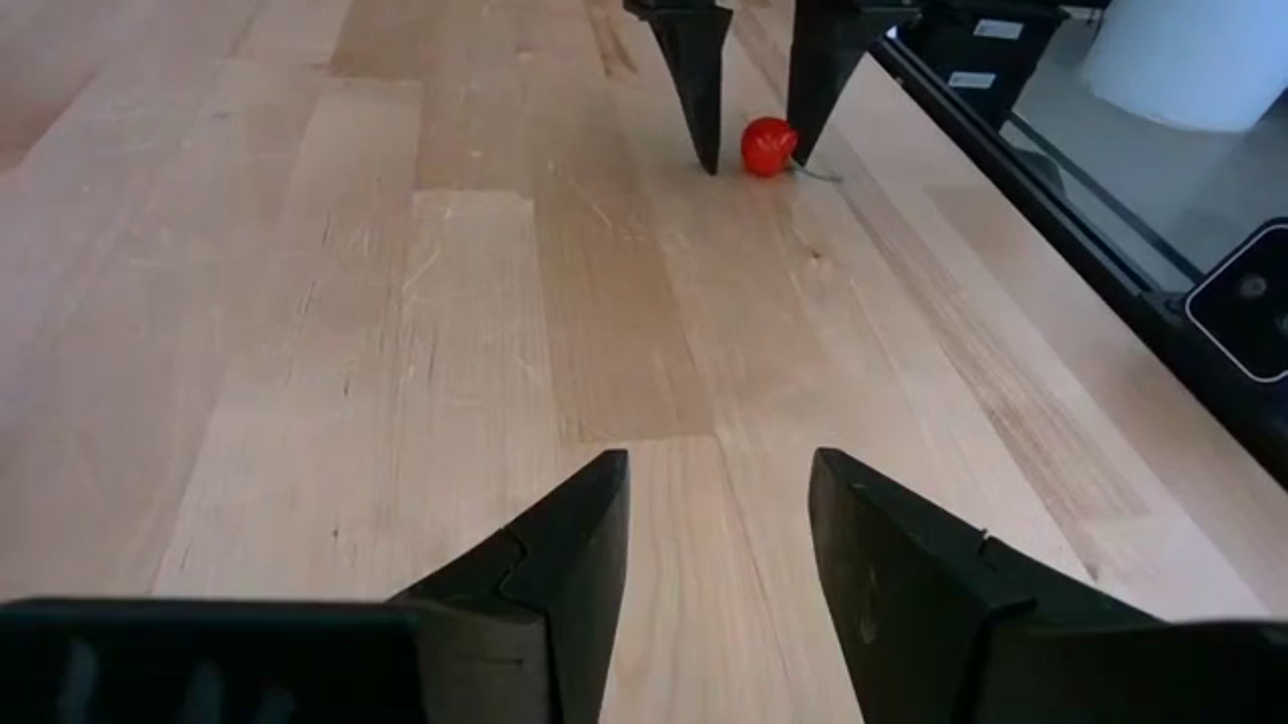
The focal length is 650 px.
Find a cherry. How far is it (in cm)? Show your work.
Pixel: (765, 145)
Edge pixels: (769, 117), (769, 175)
Size in pixels = 175 - 117 = 58 px
Real size ≈ 2.6 cm
Depth = focal length · real size / size in pixels = 650 · 2.6 / 58 = 29.1 cm
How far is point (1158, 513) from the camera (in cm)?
19.8
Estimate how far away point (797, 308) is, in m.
0.241
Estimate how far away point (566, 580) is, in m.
0.069
